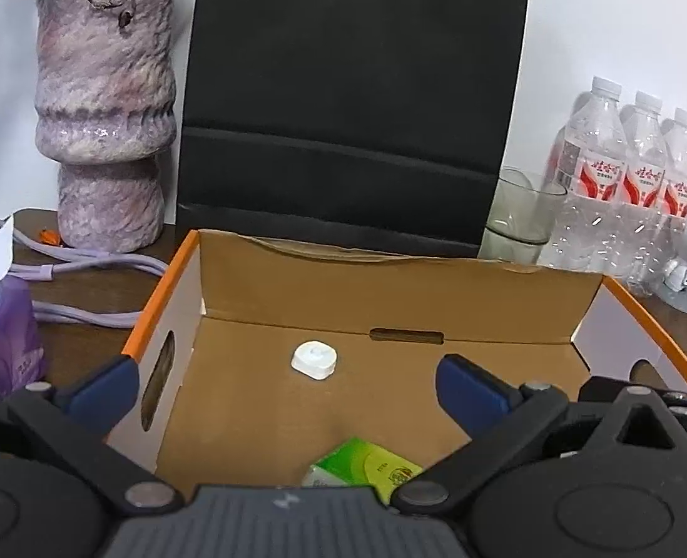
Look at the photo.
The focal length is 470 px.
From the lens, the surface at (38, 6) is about 274 millimetres away.
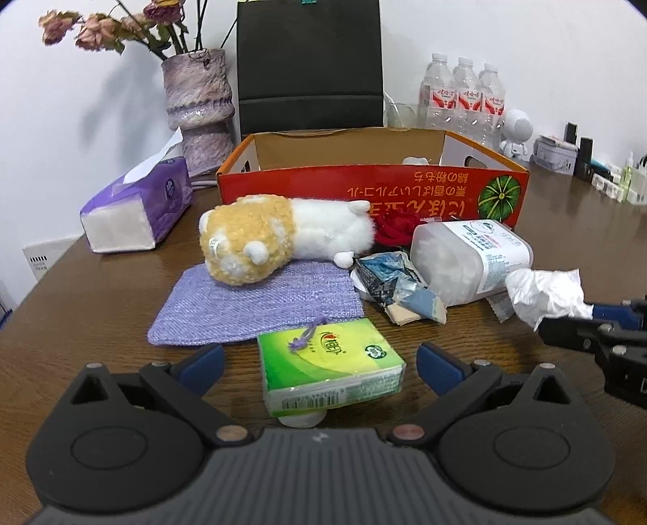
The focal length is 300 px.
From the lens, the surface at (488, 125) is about 527 millimetres away.
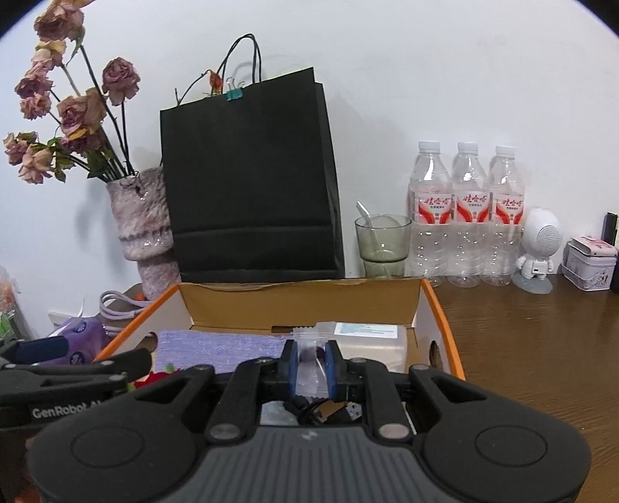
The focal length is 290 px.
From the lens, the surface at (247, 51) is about 357 millimetres away.
